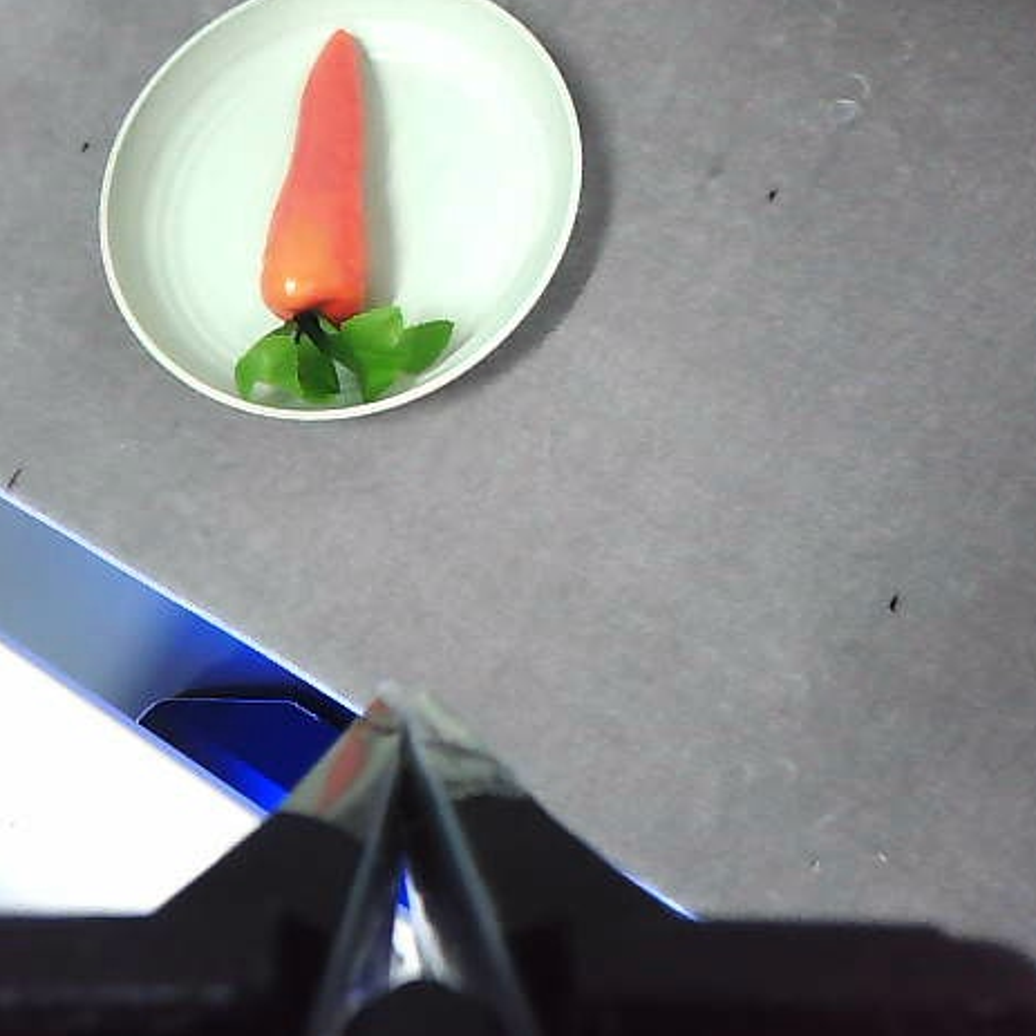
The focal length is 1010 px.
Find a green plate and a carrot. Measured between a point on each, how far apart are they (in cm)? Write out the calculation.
Green plate: at (457, 195), depth ≈ 42.0 cm
Carrot: at (316, 182), depth ≈ 39.9 cm
Gap in the image plane ≈ 5.7 cm
Depth gap = 42.0 - 39.9 = 2.1 cm
Total distance = √(gap in the image plane² + depth gap²) = √(5.7² + 2.1²) = 6.1 cm
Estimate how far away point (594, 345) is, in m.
0.39
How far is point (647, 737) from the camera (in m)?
0.35
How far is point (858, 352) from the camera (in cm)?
37.3
